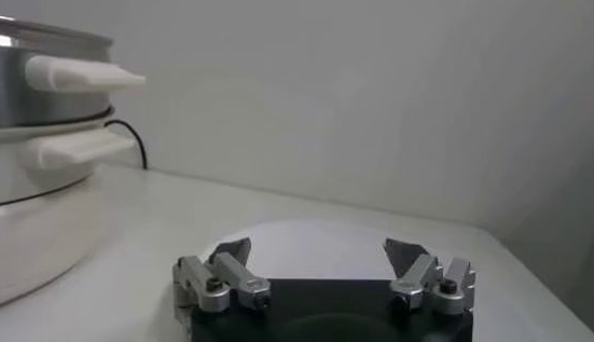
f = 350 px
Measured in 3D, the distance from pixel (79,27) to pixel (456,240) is 73.7 cm.
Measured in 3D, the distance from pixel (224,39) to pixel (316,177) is 28.4 cm.
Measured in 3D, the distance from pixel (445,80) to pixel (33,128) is 54.0 cm.
